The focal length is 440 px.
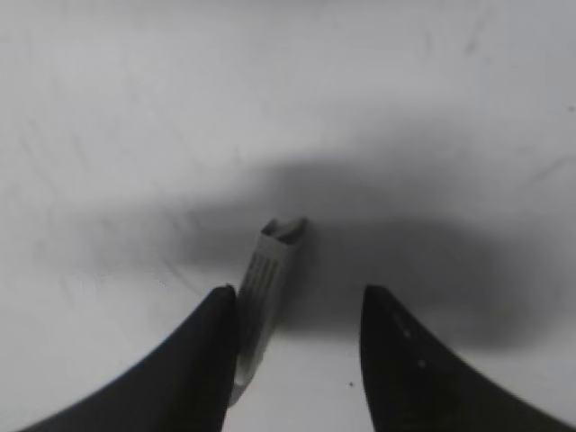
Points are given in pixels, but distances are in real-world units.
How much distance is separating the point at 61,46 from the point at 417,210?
108 mm

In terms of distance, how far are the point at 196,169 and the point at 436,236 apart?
7.0 cm

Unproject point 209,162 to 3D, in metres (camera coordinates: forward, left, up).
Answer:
(0.126, 0.023, 0.010)

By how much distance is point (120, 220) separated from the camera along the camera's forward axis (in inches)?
5.28

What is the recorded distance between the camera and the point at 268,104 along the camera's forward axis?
120mm

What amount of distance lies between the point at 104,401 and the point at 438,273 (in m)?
0.092

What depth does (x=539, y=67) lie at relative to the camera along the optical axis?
0.362 feet

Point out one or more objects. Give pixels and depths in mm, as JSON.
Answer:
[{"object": "white desk", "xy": [136, 108], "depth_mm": 125}]

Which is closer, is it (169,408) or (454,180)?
(169,408)

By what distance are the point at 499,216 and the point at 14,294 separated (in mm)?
150

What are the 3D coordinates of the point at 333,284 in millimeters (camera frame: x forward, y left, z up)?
(131, -13, -25)

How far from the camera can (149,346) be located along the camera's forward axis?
144 millimetres

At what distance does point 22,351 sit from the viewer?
15.1 centimetres

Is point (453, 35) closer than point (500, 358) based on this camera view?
Yes

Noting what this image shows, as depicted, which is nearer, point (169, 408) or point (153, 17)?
point (169, 408)

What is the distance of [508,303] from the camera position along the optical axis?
0.126 metres

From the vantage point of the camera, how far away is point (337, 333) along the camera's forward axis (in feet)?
0.444

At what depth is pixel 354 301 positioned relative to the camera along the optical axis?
132 mm
